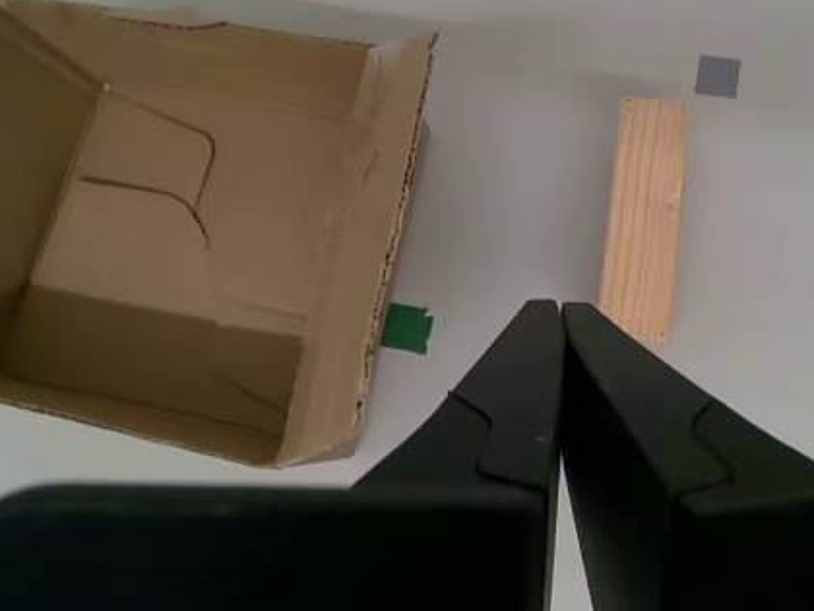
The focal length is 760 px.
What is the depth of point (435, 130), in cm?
47.1
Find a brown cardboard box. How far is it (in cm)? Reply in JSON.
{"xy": [152, 253], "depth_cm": 45.9}
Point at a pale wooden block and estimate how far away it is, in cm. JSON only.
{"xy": [648, 218], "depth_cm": 37.5}
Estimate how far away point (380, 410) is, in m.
0.427
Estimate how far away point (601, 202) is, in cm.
44.7
